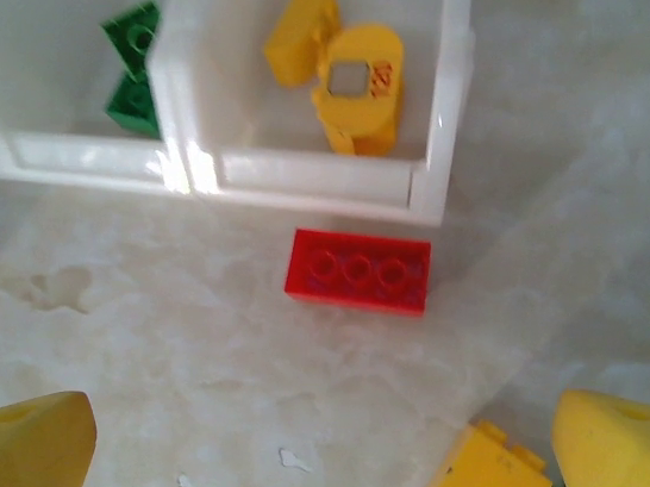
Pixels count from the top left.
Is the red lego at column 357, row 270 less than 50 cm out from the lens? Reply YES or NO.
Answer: YES
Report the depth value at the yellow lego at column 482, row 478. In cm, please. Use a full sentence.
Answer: Seen from the camera, the yellow lego at column 482, row 478 lies at a depth of 17.3 cm.
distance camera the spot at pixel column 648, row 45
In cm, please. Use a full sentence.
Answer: Along the camera's viewing axis, the spot at pixel column 648, row 45 is 24.4 cm out.
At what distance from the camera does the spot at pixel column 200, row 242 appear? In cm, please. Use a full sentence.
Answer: The estimated depth of the spot at pixel column 200, row 242 from the camera is 25.7 cm.
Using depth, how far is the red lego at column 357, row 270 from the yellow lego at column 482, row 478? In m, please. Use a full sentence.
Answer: The estimated distance from the yellow lego at column 482, row 478 to the red lego at column 357, row 270 is 0.096 m.
